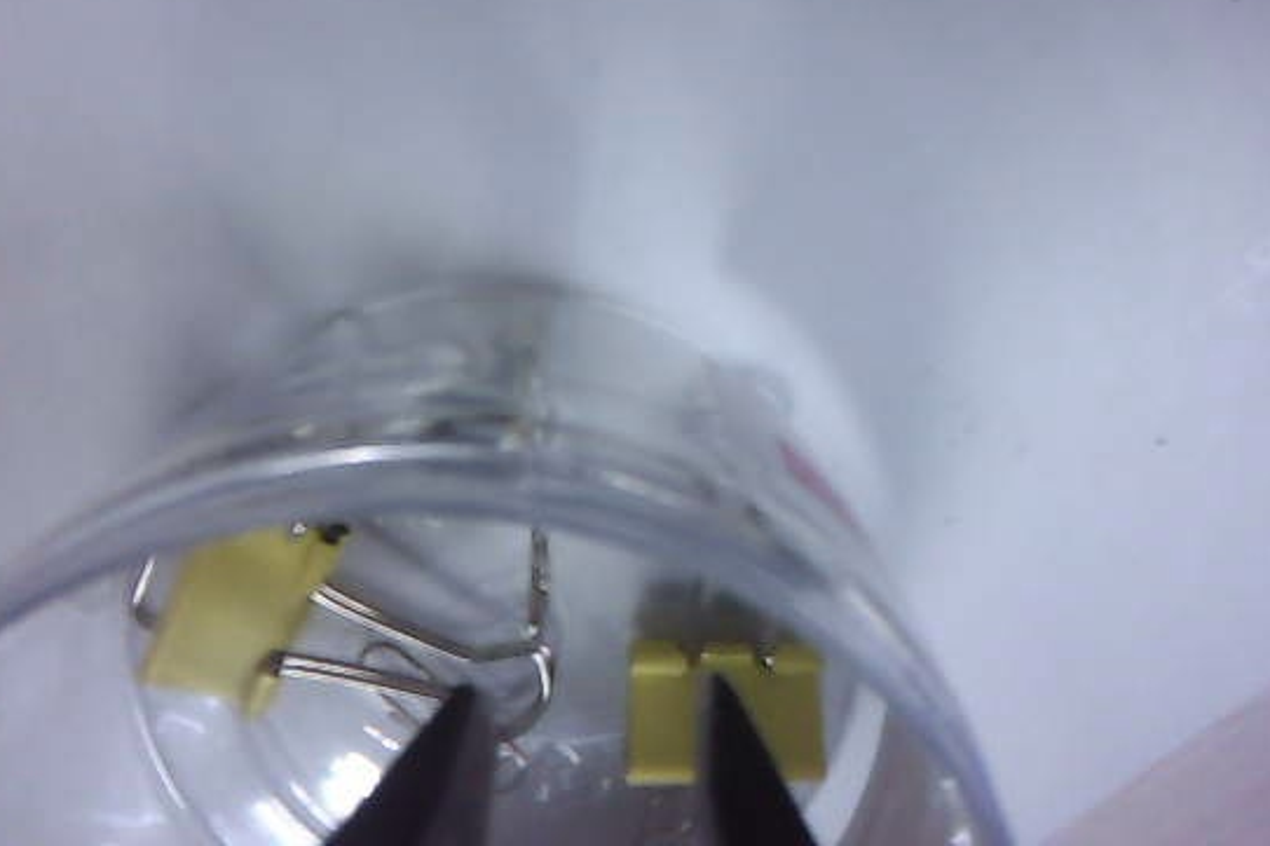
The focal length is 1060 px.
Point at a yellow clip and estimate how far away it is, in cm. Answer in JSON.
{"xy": [237, 610], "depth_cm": 13.2}
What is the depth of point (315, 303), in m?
0.131
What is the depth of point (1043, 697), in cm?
15.2
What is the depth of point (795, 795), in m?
0.152
